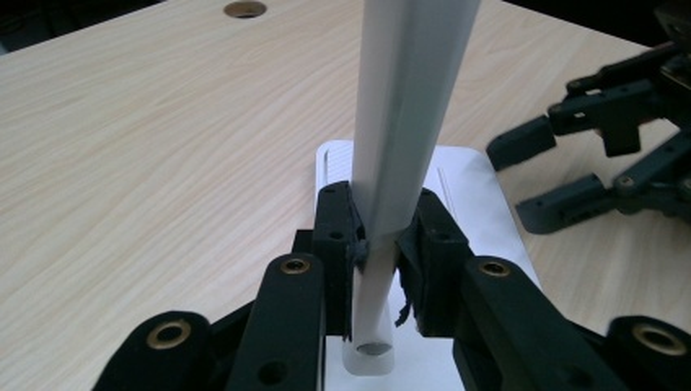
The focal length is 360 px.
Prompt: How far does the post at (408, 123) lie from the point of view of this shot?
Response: Looks like 0.066 m.

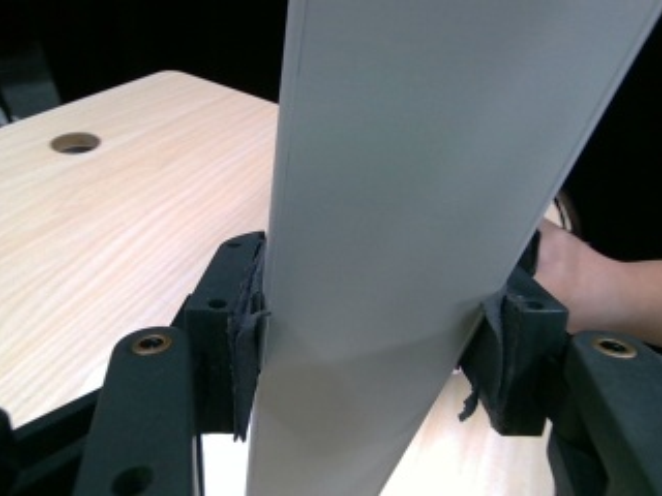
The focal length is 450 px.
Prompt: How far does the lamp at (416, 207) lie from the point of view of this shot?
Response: Looks like 0.072 m.

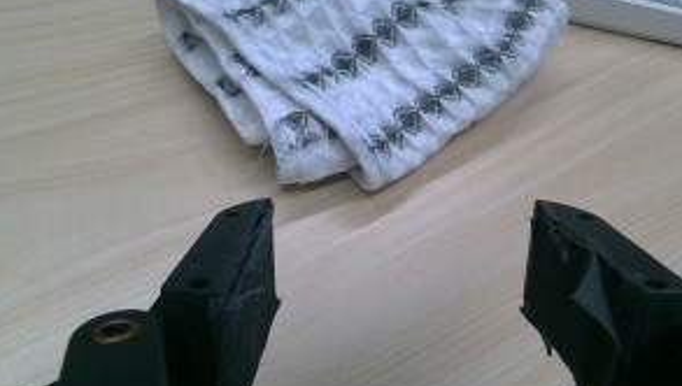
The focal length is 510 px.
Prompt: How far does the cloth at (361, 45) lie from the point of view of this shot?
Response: Looks like 0.192 m.

